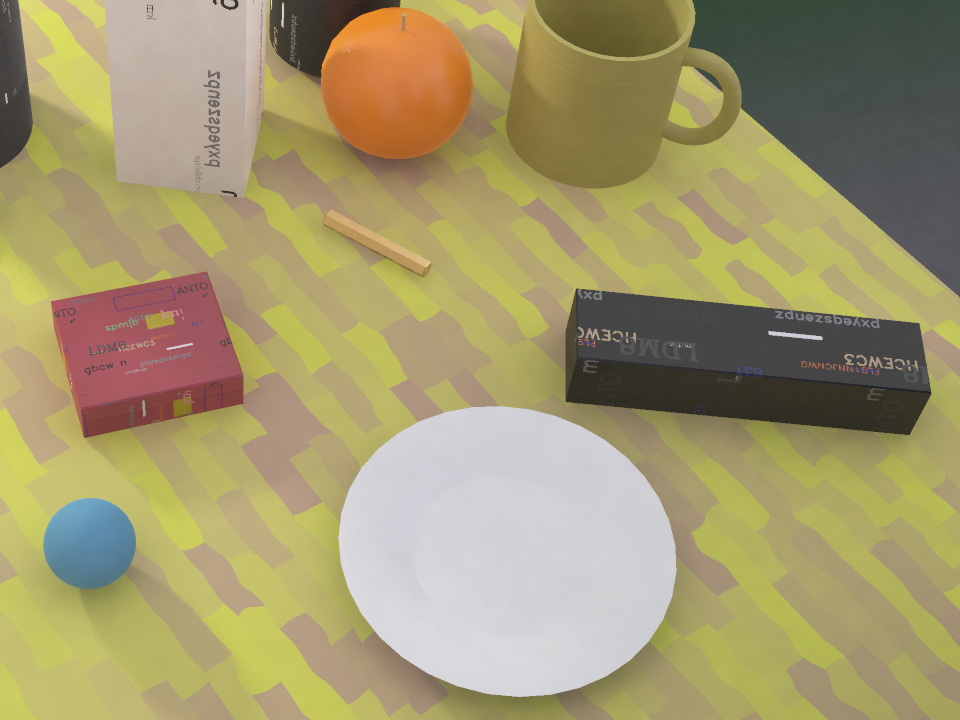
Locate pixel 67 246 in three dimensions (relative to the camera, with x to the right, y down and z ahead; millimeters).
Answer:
(-213, -59, 875)

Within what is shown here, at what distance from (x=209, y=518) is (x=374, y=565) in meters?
0.082

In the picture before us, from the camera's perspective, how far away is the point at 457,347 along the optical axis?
0.863 metres

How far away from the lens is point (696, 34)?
2393mm

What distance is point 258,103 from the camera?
920mm

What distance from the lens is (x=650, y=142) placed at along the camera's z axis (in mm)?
937

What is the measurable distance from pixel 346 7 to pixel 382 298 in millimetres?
170

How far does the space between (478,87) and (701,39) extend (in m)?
1.466

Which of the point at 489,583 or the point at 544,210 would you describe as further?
the point at 544,210

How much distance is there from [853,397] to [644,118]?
0.192 metres

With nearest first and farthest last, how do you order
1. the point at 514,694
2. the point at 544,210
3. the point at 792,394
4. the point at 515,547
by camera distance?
1. the point at 514,694
2. the point at 515,547
3. the point at 792,394
4. the point at 544,210

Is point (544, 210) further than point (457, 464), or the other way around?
point (544, 210)

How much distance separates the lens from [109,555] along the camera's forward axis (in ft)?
2.390

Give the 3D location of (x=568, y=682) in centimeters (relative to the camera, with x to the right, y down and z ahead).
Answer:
(3.8, 14.0, 73.5)

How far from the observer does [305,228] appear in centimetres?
90.2

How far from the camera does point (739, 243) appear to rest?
933 millimetres

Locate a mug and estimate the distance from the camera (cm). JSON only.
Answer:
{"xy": [604, 97], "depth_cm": 89.2}

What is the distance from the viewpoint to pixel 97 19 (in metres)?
0.984
